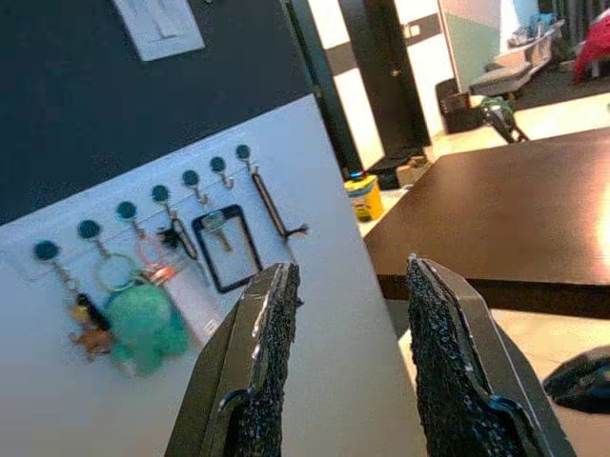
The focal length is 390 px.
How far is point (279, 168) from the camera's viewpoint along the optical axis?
0.509 metres

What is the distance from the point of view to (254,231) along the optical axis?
1.603 ft

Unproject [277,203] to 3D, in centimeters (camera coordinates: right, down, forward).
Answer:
(-4.2, -3.2, 50.8)

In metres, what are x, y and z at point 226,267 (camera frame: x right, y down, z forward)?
(-0.098, 0.046, 0.459)

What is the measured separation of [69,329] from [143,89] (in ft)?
0.796

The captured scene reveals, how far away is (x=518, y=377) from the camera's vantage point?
0.068m

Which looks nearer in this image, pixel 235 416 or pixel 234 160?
pixel 235 416

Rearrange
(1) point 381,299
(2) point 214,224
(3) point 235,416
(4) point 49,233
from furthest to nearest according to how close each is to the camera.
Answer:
(1) point 381,299, (2) point 214,224, (4) point 49,233, (3) point 235,416

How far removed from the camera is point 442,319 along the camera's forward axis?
85mm

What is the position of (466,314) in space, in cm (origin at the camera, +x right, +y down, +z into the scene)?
(3.3, 1.8, 8.1)

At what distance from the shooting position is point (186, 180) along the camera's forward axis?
0.414 metres

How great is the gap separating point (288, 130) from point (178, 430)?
479mm

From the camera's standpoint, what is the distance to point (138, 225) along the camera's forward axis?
0.390m

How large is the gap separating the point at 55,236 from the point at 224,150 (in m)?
0.194

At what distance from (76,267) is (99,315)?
2.08 inches

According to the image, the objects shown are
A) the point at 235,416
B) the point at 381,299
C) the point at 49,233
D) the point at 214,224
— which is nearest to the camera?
the point at 235,416

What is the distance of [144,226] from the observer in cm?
39.4

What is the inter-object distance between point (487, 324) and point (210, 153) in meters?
0.403

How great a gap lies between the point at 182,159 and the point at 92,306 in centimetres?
17.1

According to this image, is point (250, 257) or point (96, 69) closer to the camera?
point (96, 69)

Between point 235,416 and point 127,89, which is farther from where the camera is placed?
point 127,89

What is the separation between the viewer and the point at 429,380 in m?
0.087

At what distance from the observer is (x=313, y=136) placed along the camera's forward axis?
550mm
